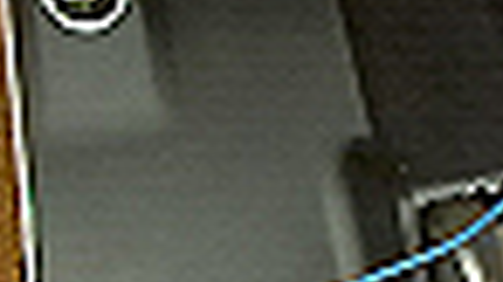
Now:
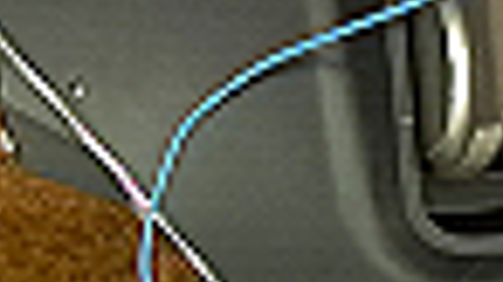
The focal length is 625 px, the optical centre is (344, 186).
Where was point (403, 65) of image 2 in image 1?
out of view
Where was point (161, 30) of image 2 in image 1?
out of view
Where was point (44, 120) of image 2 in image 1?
out of view
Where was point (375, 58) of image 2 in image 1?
out of view
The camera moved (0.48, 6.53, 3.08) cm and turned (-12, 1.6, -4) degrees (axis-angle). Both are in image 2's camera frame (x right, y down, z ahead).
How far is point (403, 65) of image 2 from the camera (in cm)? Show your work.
Match in image 1: out of view, so can't triangulate
Depth ~ 34.8 cm
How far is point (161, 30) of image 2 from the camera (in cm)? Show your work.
Match in image 1: out of view, so can't triangulate
Depth ~ 37.5 cm
